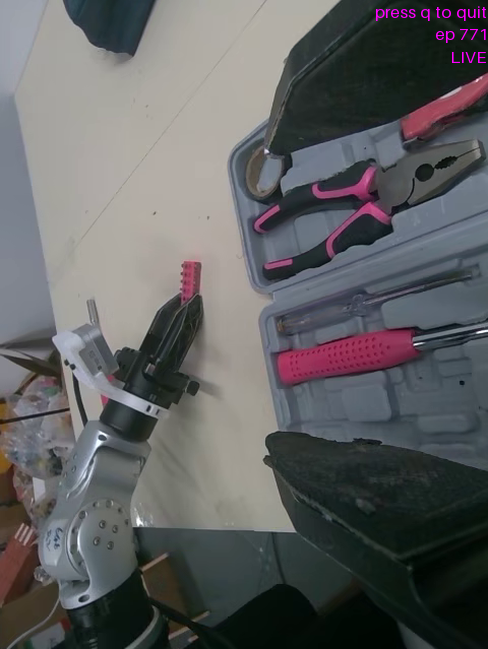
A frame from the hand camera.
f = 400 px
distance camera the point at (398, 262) Depth: 0.221 m.
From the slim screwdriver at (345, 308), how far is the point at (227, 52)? About 0.265 m, straight-line.
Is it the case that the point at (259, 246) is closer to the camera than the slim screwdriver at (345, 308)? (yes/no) no
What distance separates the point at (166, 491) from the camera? I'd say 0.450 m.
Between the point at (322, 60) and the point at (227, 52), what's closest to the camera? The point at (322, 60) is the nearer one.
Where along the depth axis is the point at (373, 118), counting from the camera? That's 0.083 m.
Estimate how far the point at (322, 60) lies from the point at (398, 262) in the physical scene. I get 0.172 m.
